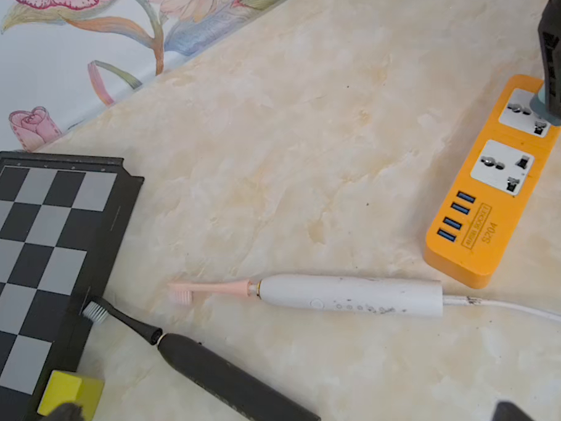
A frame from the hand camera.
If the arms must not cross, with one working from the image's left and the other from its right, which object goes to the left arm, the white electric toothbrush @ column 348, row 296 or the orange power strip?
Answer:
the white electric toothbrush
In a mirrored, selfie-style preview of this shot, which way from the white electric toothbrush @ column 348, row 296 is the orange power strip: right or left?
Answer:
left
